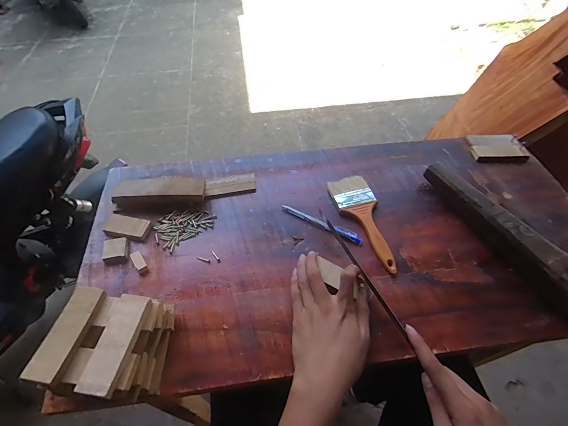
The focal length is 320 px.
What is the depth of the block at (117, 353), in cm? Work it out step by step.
Edges: (137, 295), (91, 395)
Real size ≈ 11.4 cm
Size in the image = sqrt((137 - 91)^2 + (395 - 295)^2) = 110 px
Depth = focal length * real size / size in the image = 320 * 11.4 / 110 = 33.2 cm
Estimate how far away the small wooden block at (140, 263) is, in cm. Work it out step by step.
Edges: (133, 252), (144, 274)
Real size ≈ 3.5 cm
Size in the image = sqrt((144 - 133)^2 + (274 - 252)^2) = 25 px
Depth = focal length * real size / size in the image = 320 * 3.5 / 25 = 44.8 cm
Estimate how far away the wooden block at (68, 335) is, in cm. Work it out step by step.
Edges: (97, 288), (36, 383)
Real size ≈ 11.7 cm
Size in the image = sqrt((97 - 36)^2 + (383 - 288)^2) = 113 px
Depth = focal length * real size / size in the image = 320 * 11.7 / 113 = 33.1 cm
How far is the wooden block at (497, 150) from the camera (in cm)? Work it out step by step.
Edges: (470, 150), (526, 150)
Real size ≈ 11.2 cm
Size in the image = 526 - 470 = 56 px
Depth = focal length * real size / size in the image = 320 * 11.2 / 56 = 64.0 cm
